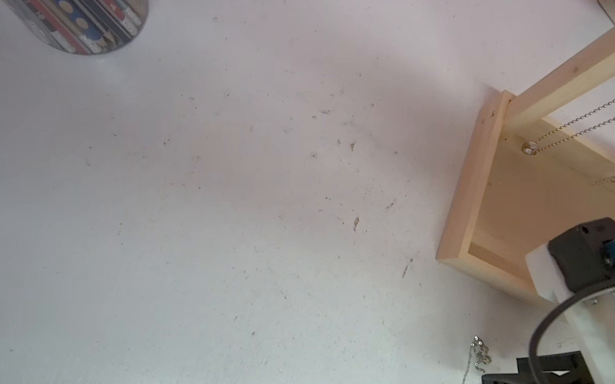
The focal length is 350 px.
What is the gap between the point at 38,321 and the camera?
0.245 m

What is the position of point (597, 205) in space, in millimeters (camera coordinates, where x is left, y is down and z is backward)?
(-300, 13, -320)

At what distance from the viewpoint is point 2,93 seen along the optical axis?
0.273 meters

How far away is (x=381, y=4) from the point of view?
0.334 meters

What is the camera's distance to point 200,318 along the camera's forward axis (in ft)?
0.838

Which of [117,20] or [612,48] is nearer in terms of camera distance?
[612,48]

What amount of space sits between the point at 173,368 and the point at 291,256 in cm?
10.6

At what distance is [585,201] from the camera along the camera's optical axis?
0.320 metres

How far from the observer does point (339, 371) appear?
0.258m

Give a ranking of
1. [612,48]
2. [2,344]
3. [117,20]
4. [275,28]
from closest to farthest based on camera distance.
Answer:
[612,48], [2,344], [117,20], [275,28]

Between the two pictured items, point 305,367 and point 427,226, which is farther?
point 427,226

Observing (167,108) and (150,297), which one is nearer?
(150,297)

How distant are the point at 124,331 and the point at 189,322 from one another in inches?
1.59

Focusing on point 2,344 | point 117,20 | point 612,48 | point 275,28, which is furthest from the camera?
point 275,28

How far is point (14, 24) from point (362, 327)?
0.325 metres

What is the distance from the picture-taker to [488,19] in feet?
1.152

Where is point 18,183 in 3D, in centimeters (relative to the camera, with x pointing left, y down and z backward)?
(18.9, -0.4, -26.2)

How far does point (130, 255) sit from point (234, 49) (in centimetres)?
17.0

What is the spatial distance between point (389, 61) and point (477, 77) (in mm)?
94

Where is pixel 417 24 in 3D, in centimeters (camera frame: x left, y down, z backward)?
(-10.9, -15.3, -33.6)

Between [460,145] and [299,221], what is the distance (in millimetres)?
166

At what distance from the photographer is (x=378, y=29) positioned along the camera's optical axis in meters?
0.328

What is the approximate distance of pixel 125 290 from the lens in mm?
254
